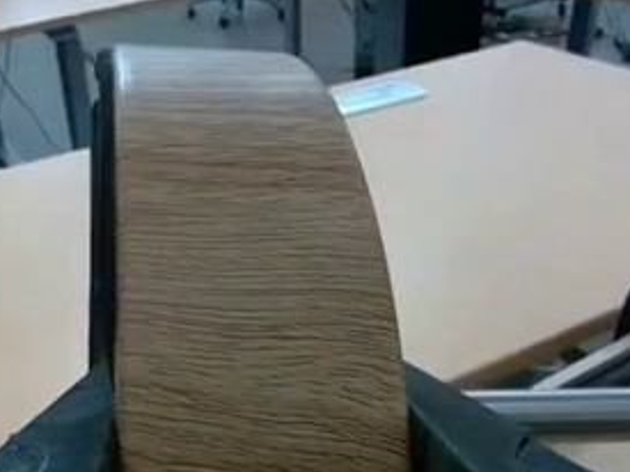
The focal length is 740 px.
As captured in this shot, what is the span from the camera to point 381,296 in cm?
9.6

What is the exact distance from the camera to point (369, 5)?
3.525 m

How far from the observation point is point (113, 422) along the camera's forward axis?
0.081 m

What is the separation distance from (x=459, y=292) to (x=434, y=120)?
50.1cm

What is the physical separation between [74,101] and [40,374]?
1.968 meters

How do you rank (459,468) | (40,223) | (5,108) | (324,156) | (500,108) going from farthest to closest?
1. (5,108)
2. (500,108)
3. (40,223)
4. (324,156)
5. (459,468)

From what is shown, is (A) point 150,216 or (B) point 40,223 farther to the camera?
(B) point 40,223

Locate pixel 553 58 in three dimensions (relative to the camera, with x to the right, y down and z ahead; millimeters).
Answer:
(445, -338, 1513)

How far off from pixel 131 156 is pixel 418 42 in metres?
3.270

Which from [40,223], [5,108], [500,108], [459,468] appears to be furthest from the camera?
[5,108]

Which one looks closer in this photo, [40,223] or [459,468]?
[459,468]

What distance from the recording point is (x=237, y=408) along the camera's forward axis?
0.275ft

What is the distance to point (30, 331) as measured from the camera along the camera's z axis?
29.40 inches

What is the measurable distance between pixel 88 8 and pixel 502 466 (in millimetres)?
2309

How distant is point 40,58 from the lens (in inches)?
121.42

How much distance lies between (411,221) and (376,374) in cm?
87.2

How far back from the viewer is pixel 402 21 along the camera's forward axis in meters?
3.178

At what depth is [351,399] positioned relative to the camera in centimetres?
8.7

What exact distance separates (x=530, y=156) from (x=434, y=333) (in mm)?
456

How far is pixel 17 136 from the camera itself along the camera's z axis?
318.2 cm

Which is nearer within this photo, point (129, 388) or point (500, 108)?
point (129, 388)

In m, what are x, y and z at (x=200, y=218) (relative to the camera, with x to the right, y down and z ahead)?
(-0.015, -0.002, 0.096)

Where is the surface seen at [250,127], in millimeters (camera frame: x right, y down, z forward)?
(-10, -16, 108)
